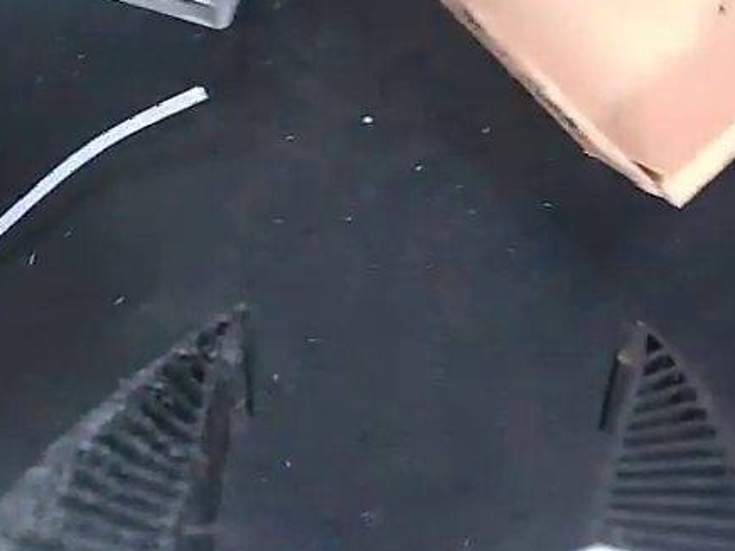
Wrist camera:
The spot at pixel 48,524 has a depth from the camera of 87 mm.
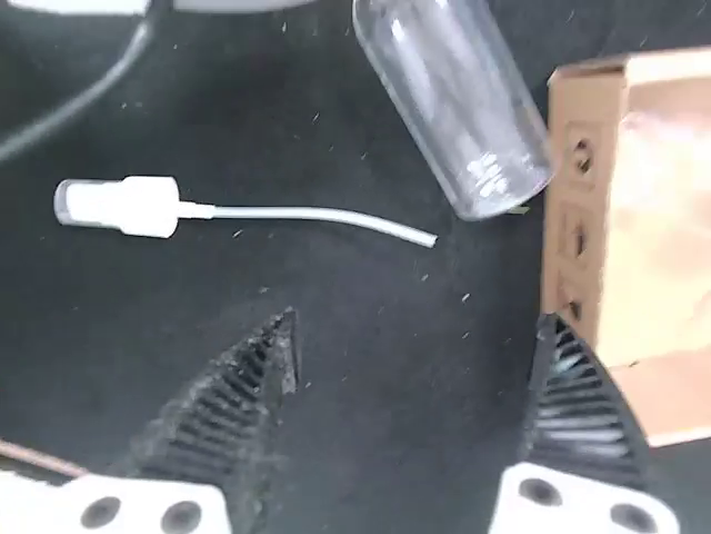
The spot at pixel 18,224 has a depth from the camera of 207 mm.
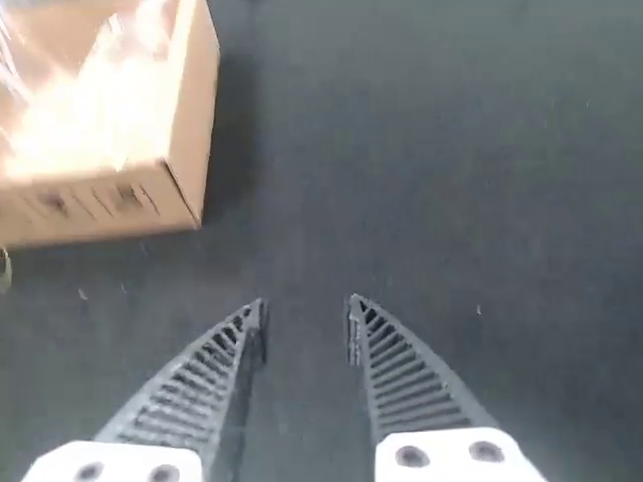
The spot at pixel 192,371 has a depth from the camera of 99 mm.
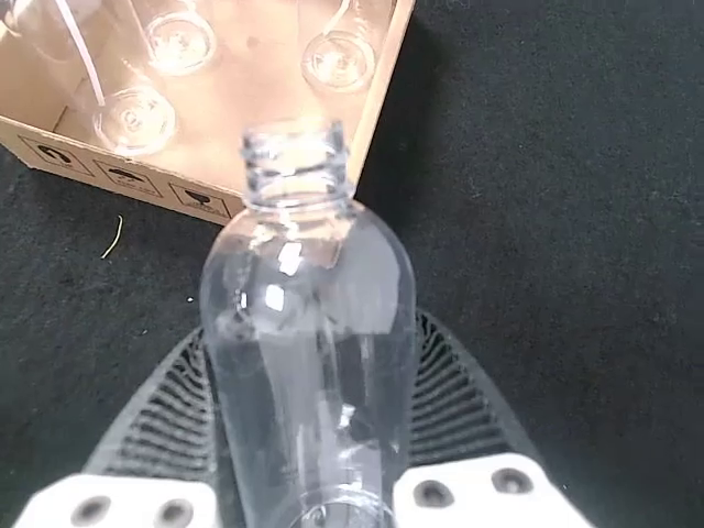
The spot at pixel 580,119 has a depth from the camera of 264 mm.
